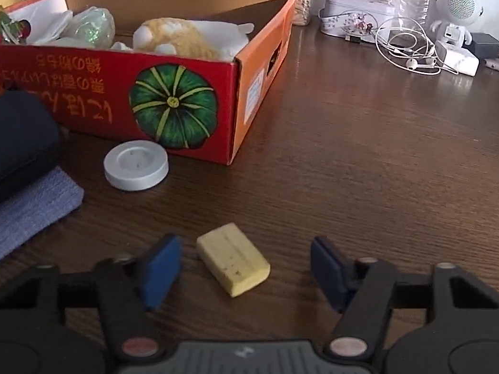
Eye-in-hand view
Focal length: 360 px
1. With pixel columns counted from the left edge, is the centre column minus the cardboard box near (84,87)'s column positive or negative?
positive
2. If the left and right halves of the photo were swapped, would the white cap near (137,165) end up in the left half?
no
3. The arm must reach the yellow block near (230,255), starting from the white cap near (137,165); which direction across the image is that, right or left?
right
